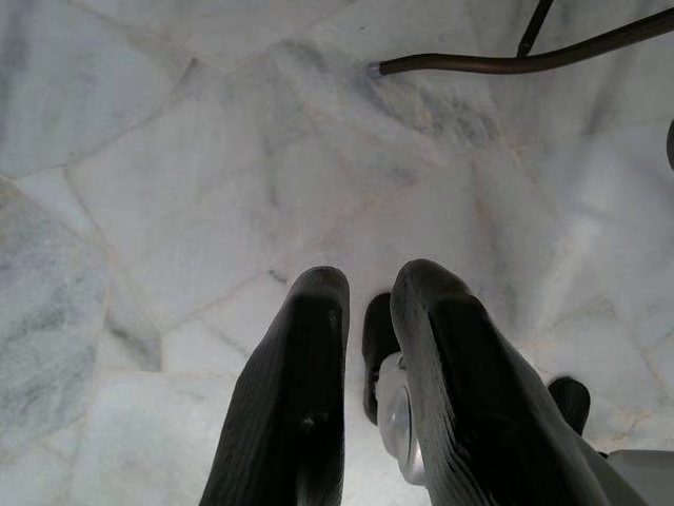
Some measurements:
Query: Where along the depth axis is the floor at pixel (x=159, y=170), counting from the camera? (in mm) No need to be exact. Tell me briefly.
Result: 712 millimetres.
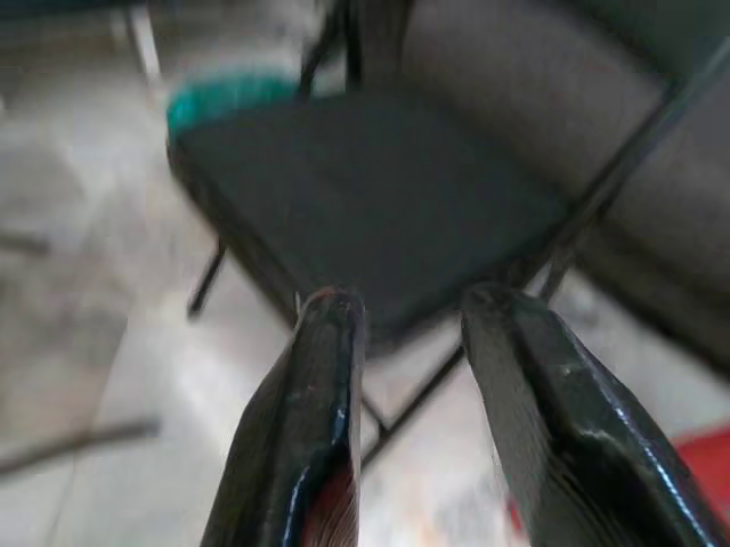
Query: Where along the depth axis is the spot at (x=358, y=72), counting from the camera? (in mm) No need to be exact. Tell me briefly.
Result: 824 millimetres.
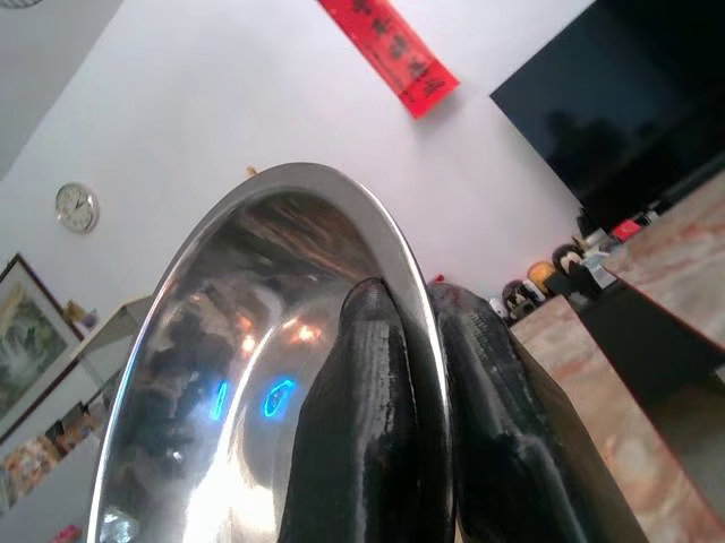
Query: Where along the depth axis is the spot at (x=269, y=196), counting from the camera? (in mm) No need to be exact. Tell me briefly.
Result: 142 millimetres.
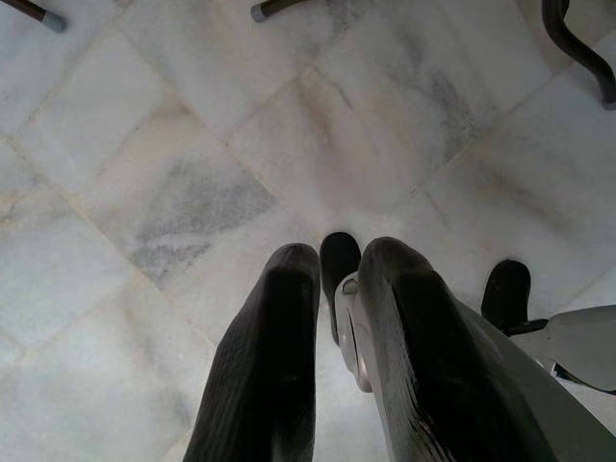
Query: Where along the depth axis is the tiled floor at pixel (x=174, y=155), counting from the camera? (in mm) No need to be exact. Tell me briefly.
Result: 667 millimetres.
